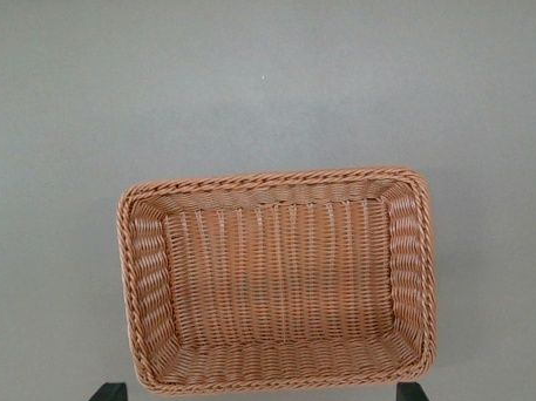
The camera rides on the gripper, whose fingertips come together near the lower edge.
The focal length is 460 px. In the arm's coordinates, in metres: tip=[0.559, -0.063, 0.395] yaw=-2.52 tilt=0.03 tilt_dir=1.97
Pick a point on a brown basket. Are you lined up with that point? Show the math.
Brown basket: at (271, 280)
Where the gripper would land: (286, 233)
Gap right in the image ≈ -0.019 m
Gap up in the image ≈ -0.058 m
Image right, in the arm's axes = (cos(yaw), sin(yaw)) = (cos(-2.52), sin(-2.52)) = (-0.813, -0.582)
Image up, in the arm's axes = (-sin(yaw), cos(yaw)) = (0.582, -0.813)
Move = gap right × image right + gap up × image up = -0.019 × (-0.813, -0.582) + (-0.058) × (0.582, -0.813) = (-0.018, 0.058) m
Goal = tip + move = (0.559, -0.063) + (-0.018, 0.058) = (0.541, -0.005) m
Distance to move = √((-0.018)² + 0.058²) = 0.061 m
Lined up (within 0.02 m)? 0.061 ≥ 0.02, so no
